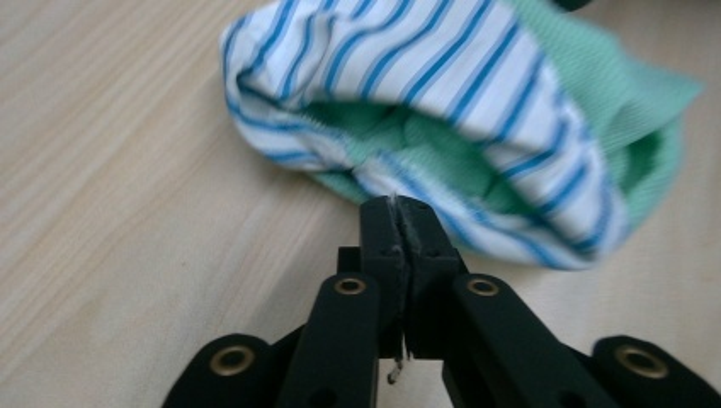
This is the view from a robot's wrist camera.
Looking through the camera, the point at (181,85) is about 0.155 meters away.
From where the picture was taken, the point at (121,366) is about 0.115 meters away.
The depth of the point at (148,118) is 0.148 meters.
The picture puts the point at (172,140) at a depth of 0.145 meters.
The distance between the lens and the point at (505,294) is 0.069 meters.
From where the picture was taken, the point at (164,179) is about 0.139 meters away.
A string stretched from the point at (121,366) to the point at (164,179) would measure 0.065 meters.
